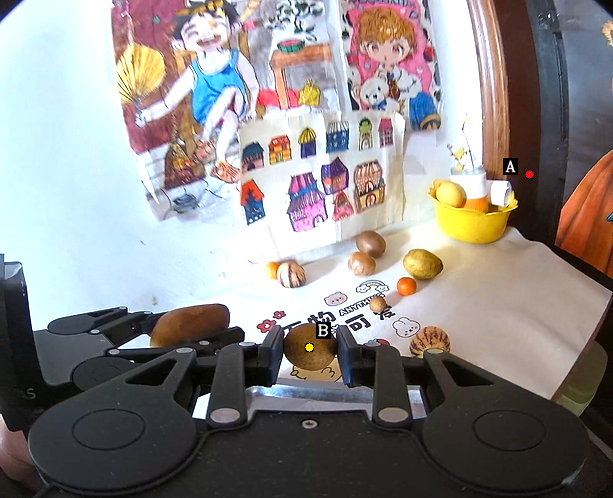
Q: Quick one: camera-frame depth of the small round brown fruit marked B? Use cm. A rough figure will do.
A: Roughly 13 cm from the viewpoint.
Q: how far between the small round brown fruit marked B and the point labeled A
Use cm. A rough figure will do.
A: Somewhere around 82 cm.
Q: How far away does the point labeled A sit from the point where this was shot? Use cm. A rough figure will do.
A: Depth: 59 cm.
